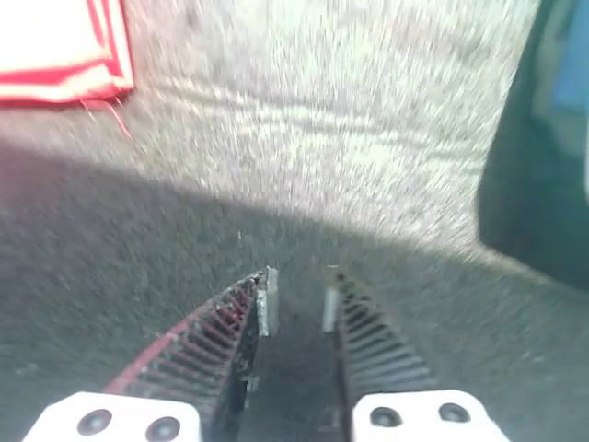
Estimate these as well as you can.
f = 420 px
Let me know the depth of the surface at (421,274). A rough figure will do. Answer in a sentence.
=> The surface at (421,274) has a depth from the camera of 19 cm.
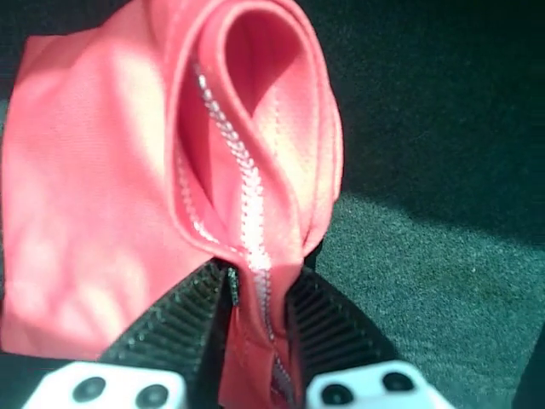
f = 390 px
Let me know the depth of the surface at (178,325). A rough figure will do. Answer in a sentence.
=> The surface at (178,325) has a depth from the camera of 9 cm.
